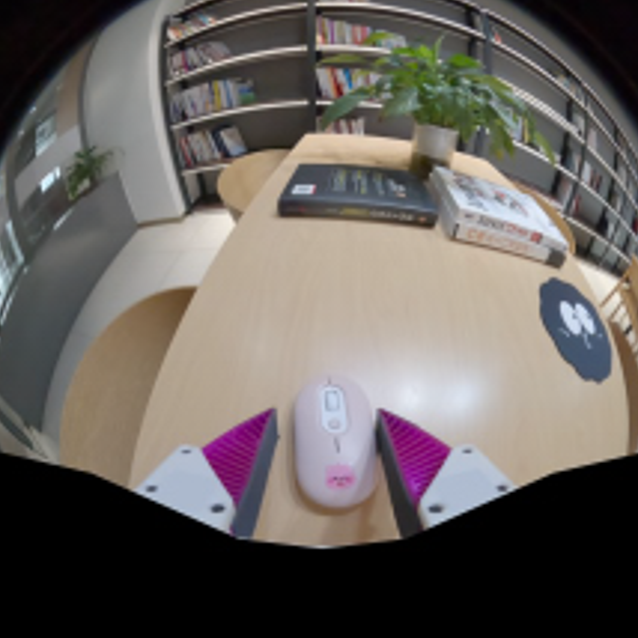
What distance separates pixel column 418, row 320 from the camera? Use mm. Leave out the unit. 264
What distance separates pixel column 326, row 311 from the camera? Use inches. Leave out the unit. 10.8
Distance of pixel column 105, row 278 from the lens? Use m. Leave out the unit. 1.593
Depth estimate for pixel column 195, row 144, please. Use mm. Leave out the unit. 1565
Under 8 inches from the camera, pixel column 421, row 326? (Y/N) N
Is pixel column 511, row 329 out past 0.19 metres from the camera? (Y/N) Y
